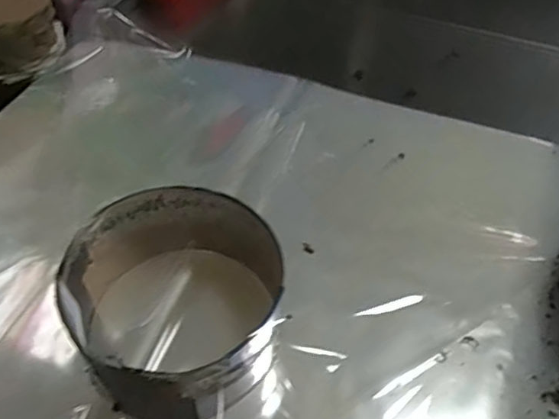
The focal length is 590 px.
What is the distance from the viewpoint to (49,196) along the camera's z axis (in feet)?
2.170

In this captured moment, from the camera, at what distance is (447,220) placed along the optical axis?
776mm

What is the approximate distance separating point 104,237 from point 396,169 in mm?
378

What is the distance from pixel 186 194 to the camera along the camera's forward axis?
0.563m

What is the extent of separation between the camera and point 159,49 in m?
0.839

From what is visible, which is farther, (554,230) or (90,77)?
(90,77)

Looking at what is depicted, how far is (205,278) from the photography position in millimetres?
600

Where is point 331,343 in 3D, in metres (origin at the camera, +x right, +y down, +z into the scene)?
(0.048, 0.125, 0.550)

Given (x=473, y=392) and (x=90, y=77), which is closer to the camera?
(x=473, y=392)

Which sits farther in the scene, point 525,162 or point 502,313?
point 525,162

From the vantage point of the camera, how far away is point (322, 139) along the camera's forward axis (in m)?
0.765

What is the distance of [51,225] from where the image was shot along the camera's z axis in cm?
64.5

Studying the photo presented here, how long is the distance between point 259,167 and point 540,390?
1.256 ft

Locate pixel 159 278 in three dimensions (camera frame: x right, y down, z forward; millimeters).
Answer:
(-121, 70, 598)

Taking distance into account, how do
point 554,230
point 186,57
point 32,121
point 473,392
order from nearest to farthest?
point 473,392 → point 554,230 → point 32,121 → point 186,57

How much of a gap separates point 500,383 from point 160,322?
0.324 m

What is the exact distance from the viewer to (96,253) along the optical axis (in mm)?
567

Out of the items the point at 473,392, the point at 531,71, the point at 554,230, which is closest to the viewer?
the point at 473,392

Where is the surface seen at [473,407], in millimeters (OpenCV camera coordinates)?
(172, 175, 525)

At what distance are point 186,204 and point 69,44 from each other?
1.270 ft

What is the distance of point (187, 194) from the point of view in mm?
562

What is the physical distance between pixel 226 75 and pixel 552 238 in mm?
468

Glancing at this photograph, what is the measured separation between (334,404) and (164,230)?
232 millimetres
